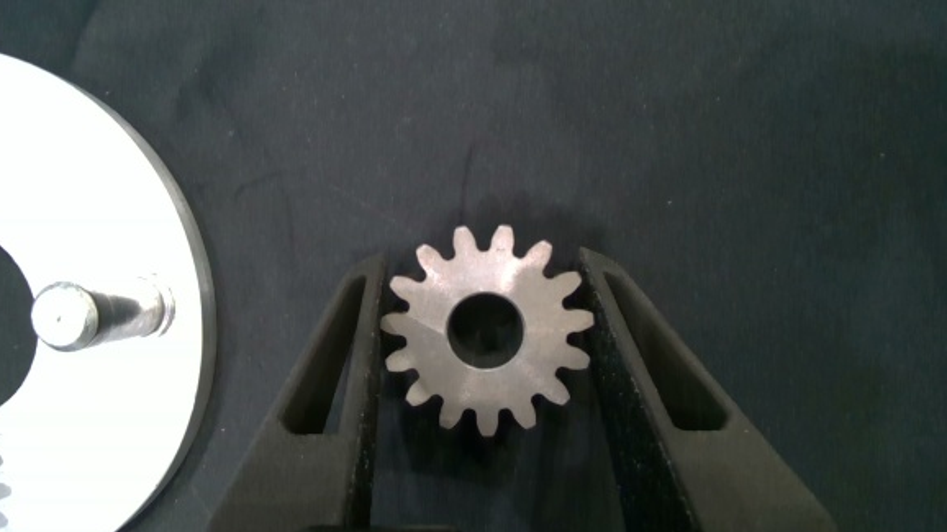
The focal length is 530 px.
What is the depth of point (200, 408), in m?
0.136
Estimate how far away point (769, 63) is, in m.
0.118
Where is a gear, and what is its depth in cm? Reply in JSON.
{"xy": [485, 326], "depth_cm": 12.2}
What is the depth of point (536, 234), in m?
0.125
